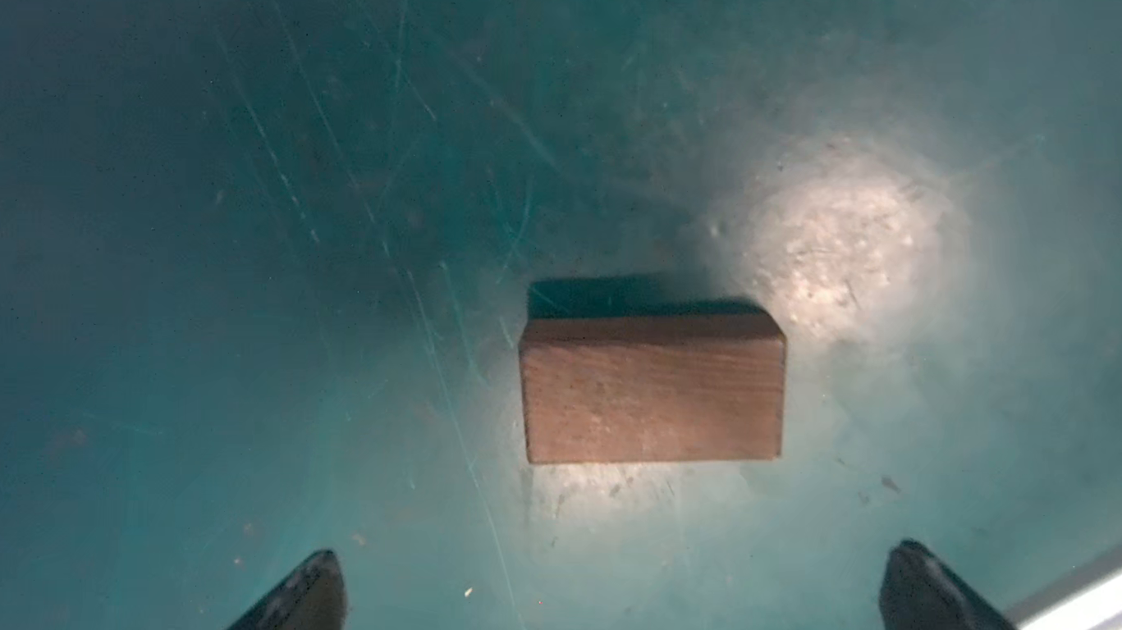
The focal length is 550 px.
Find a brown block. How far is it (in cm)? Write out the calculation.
Location: (652, 390)
Edge pixels: (523, 392), (784, 385)
Size in pixels = √((784 − 523)² + (392 − 385)²) = 261 px
Real size ≈ 5.9 cm
Depth = focal length × real size / size in pixels = 550 × 5.9 / 261 = 12.4 cm
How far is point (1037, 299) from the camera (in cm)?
13.2
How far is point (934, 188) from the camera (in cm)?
12.6
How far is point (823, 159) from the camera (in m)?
0.125
